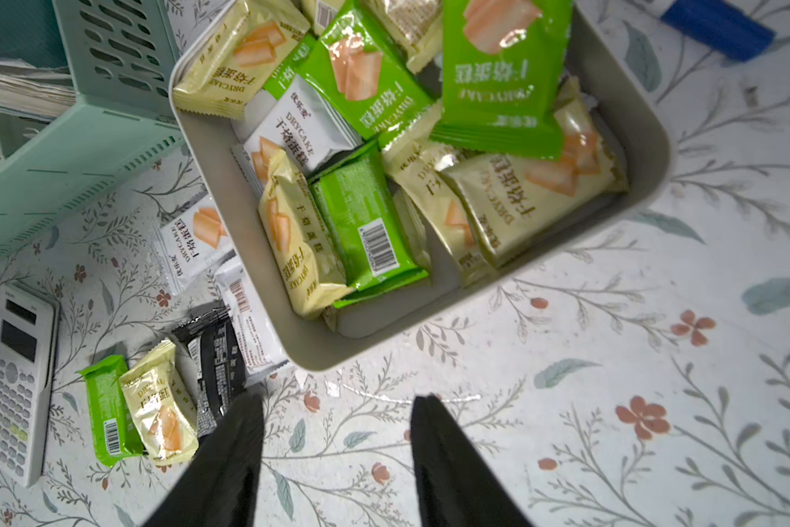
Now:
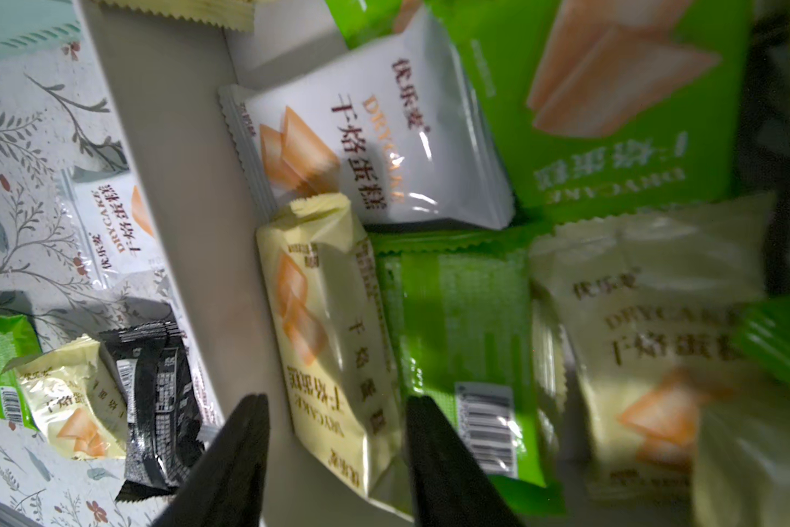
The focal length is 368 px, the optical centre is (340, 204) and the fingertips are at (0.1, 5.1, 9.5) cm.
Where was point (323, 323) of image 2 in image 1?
[285, 212]
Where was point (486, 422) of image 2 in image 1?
[377, 242]
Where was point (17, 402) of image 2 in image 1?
[116, 430]
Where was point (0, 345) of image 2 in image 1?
[106, 385]
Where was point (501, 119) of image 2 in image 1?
[334, 100]
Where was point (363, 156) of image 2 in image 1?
[293, 140]
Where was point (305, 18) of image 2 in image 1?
[263, 103]
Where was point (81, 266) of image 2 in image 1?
[162, 299]
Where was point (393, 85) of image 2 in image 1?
[293, 104]
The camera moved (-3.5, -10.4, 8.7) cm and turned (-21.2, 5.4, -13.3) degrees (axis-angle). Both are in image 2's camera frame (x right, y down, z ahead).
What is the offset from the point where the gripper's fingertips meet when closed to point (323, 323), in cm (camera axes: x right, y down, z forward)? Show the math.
In image 1: (285, 212)
Lens distortion: small
Without the rotation = (285, 212) rotated by (21.2, -5.4, 13.3) degrees = (260, 51)
Shift in y = 51 - 323 = -272 px
Pixels from centre = 51 - 204 = -153 px
Depth = (focal length × move down - pixels from centre × move ahead) / shift = (368 × (-10.4) - (-153) × 8.7) / (-272) = (-3827.2 - (-1331.1)) / (-272) = -2496.1 / (-272) = 9.2 cm
Right of the camera ≈ -0.4 cm
Down from the camera ≈ 2.8 cm
From the fingertips = (right, down, depth) - fingertips = (-0.4, 2.8, 9.2) - (0.1, 5.1, 9.5) = (-0.5, -2.3, -0.3) cm
Between the fingers? no
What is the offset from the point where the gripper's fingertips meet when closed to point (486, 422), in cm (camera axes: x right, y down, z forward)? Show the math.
In image 1: (377, 242)
Lens distortion: small
Without the rotation = (377, 242) rotated by (21.2, -5.4, 13.3) degrees = (349, 108)
Shift in y = 108 - 422 = -314 px
Pixels from centre = 108 - 204 = -96 px
Depth = (focal length × move down - pixels from centre × move ahead) / shift = (368 × (-10.4) - (-96) × 8.7) / (-314) = (-3827.2 - (-835.2)) / (-314) = -2992 / (-314) = 9.5 cm
Right of the camera ≈ 3.8 cm
Down from the camera ≈ 5.3 cm
From the fingertips = (right, down, depth) - fingertips = (3.8, 5.3, 9.5) - (0.1, 5.1, 9.5) = (3.7, 0.2, 0.0) cm
Between the fingers? maybe
